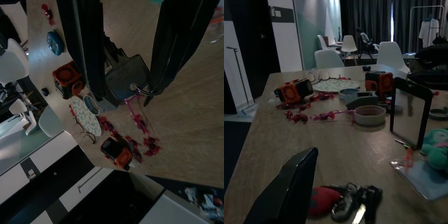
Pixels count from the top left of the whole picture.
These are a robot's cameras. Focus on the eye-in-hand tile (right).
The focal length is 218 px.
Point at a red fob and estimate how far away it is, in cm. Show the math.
Location: (321, 198)
Endpoints: (322, 215), (327, 186)
Apparent size = sqrt((327 - 322)**2 + (215 - 186)**2) = 29 px
Physical size ~ 3.9 cm
Depth = focal length * physical size / apparent size = 218 * 3.9 / 29 = 29.3 cm
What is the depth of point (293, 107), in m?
0.644
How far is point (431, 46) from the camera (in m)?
0.271
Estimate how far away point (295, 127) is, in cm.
52.3
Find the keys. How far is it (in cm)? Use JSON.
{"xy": [355, 197], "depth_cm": 30.1}
